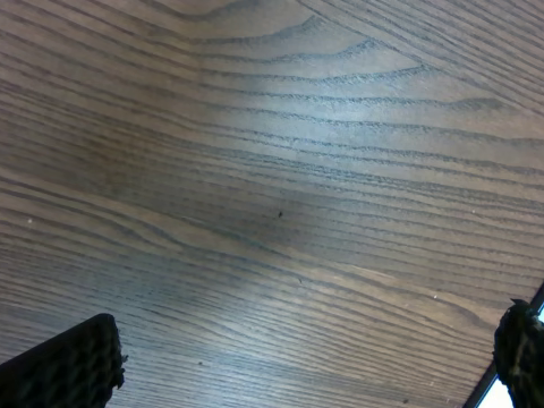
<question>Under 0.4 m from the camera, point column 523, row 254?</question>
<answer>yes</answer>
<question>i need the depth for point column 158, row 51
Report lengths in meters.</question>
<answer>about 0.182 m</answer>
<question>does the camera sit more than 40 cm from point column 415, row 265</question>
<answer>no</answer>
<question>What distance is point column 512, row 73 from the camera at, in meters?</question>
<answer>about 0.199 m</answer>
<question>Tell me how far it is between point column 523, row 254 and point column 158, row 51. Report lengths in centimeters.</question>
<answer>about 24.6 cm</answer>
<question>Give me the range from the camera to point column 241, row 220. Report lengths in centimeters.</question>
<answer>about 20.3 cm</answer>
